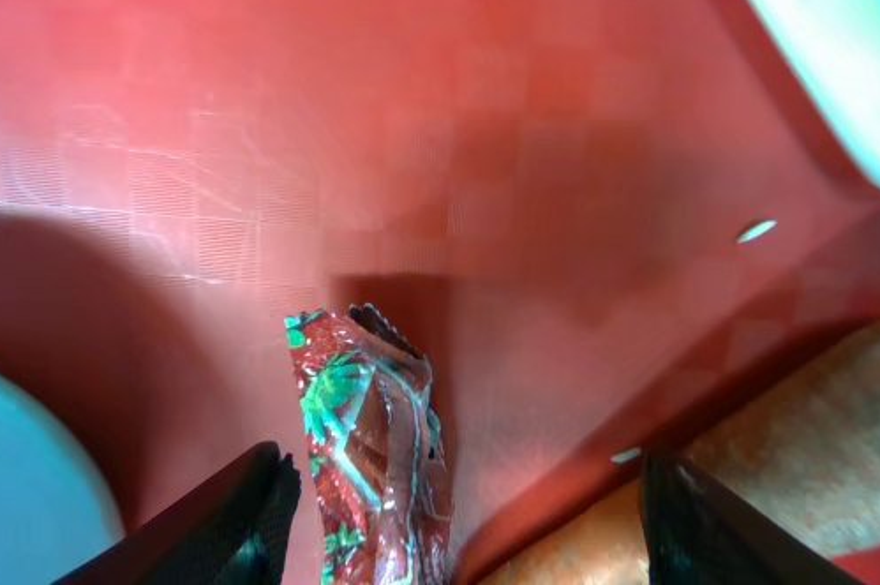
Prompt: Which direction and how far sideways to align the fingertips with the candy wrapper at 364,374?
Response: 1.6 cm to the left

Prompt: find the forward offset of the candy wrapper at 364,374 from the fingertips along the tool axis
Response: 0.8 cm

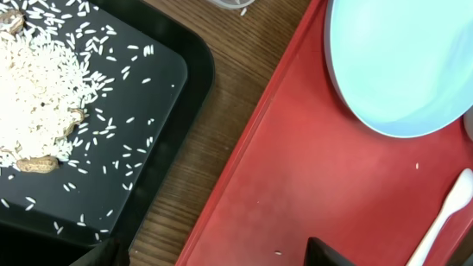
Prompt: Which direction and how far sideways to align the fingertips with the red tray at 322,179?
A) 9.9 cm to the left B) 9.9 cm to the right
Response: B

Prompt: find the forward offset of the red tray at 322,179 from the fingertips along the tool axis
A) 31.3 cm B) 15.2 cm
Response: B

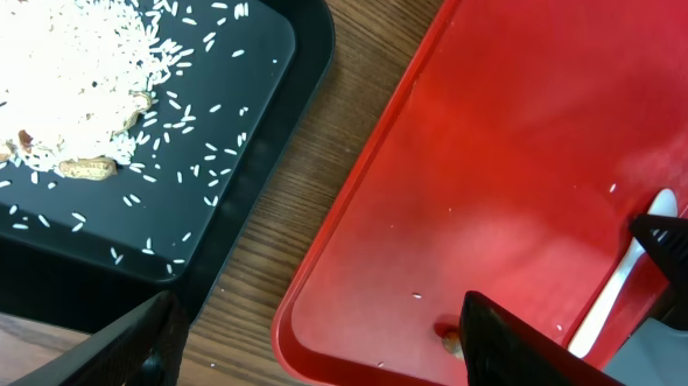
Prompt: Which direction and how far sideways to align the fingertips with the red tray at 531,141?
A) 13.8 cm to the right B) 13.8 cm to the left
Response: A

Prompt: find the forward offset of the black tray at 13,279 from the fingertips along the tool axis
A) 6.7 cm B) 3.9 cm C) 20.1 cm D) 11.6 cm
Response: A

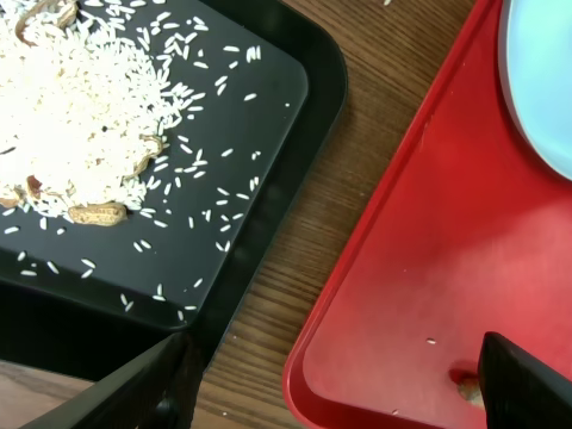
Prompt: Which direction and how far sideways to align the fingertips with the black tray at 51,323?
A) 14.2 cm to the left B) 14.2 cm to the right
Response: A

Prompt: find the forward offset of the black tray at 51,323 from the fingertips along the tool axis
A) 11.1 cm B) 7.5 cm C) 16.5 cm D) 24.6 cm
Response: B

